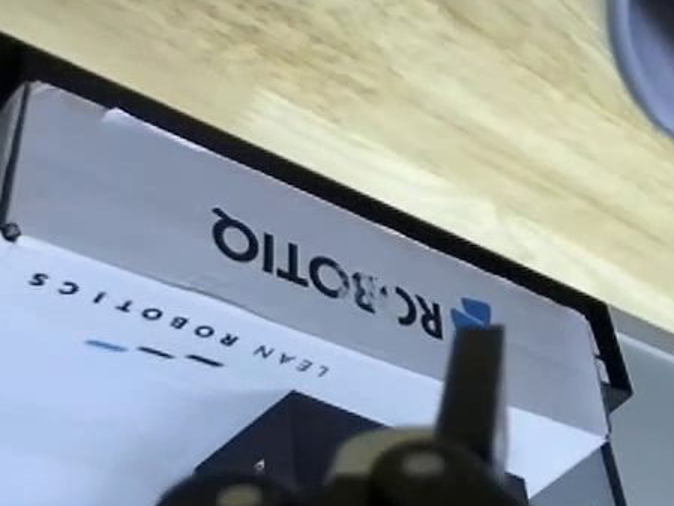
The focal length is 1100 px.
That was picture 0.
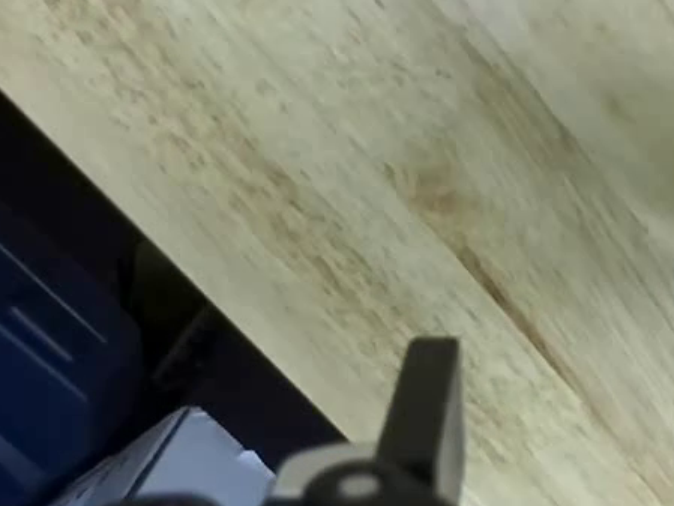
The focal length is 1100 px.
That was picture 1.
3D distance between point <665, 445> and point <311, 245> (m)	0.131
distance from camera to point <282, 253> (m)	0.344
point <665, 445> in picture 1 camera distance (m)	0.346
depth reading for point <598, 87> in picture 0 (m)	0.334
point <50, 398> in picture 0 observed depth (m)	0.659
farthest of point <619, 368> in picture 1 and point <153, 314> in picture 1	point <153, 314> in picture 1
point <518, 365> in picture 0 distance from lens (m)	0.729
